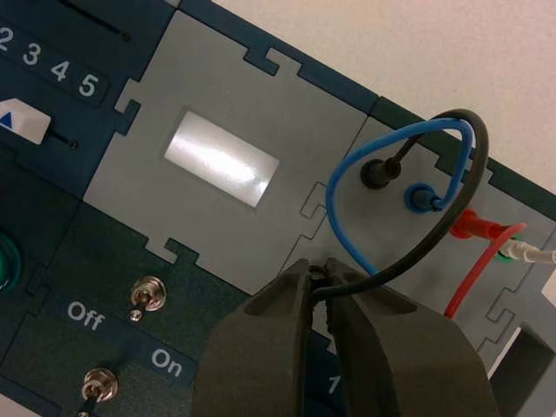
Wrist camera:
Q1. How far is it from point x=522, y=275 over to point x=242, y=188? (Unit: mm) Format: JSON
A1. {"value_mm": 135}

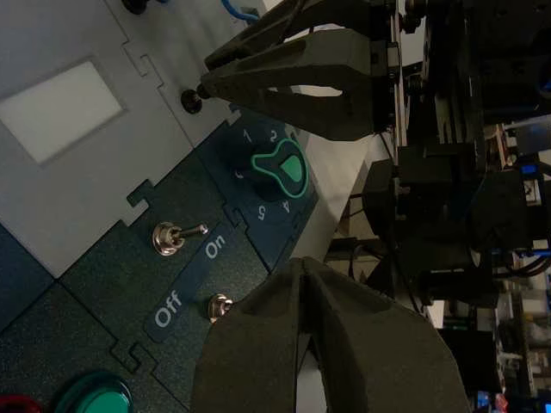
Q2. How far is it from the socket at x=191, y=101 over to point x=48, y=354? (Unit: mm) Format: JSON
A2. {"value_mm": 142}

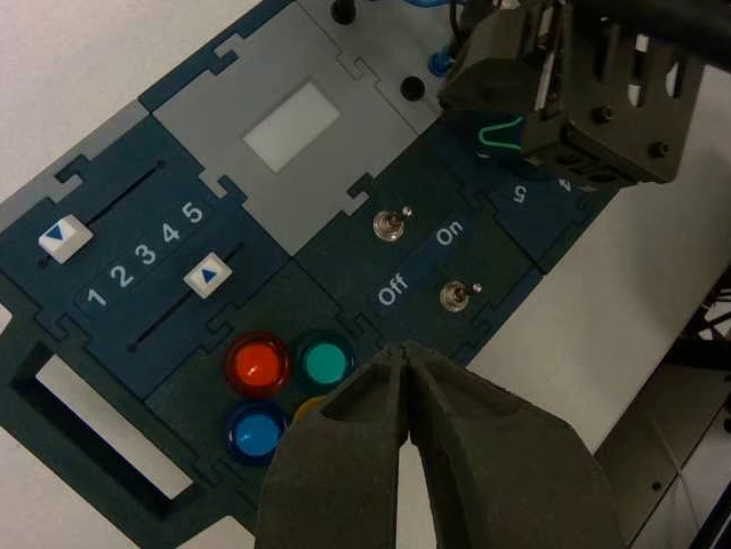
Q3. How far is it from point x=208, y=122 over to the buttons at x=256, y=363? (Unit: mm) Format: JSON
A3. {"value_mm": 124}

